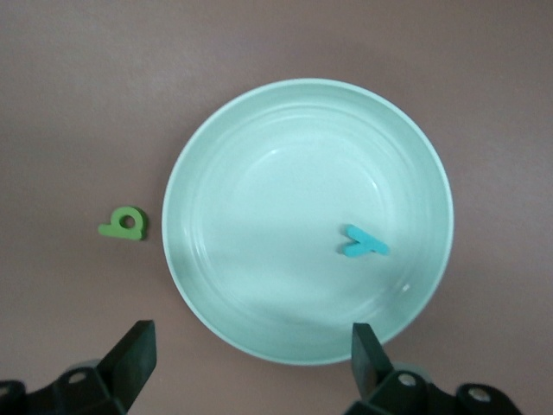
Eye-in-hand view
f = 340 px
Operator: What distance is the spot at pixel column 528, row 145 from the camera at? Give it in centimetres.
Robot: 24.9 cm
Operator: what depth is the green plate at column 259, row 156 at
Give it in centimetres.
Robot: 24.2 cm
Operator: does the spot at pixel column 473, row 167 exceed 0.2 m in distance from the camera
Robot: yes
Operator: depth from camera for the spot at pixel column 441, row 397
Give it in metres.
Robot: 0.103 m
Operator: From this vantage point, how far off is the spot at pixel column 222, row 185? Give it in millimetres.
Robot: 242 mm
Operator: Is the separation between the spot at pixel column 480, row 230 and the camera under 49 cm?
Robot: yes
